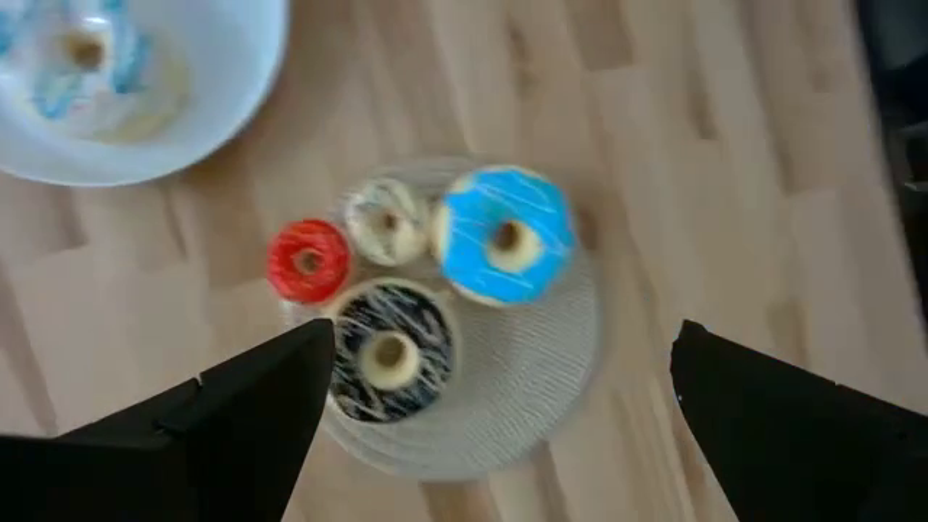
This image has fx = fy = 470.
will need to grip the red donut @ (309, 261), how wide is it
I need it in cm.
4.3 centimeters.
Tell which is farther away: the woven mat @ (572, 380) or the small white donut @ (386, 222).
The woven mat.
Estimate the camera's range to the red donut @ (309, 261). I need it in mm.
253 millimeters.
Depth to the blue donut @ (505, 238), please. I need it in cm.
26.4 centimeters.
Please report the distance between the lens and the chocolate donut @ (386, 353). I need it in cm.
25.3 centimeters.
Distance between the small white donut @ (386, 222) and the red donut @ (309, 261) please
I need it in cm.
4.6 centimeters.
